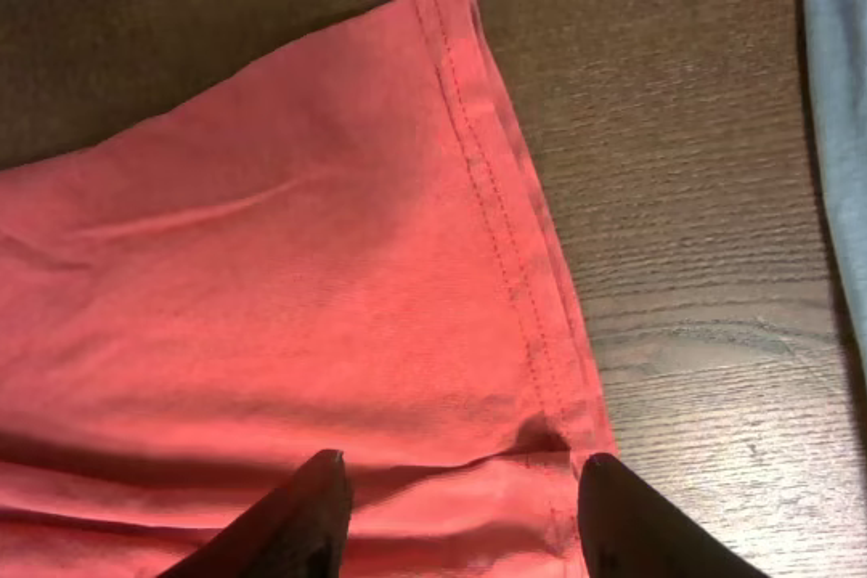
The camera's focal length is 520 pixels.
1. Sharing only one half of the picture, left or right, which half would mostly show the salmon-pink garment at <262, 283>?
left
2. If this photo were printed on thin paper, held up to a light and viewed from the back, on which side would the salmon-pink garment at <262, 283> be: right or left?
right
